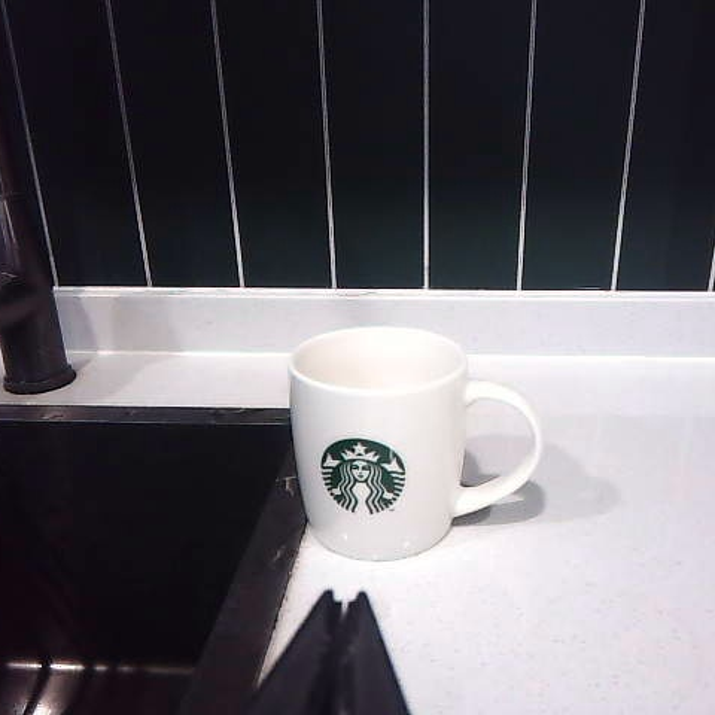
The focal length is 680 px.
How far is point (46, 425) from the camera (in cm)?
44.3
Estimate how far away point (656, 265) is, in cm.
55.4
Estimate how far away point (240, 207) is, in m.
0.545
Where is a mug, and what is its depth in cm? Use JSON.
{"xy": [379, 441], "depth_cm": 29.1}
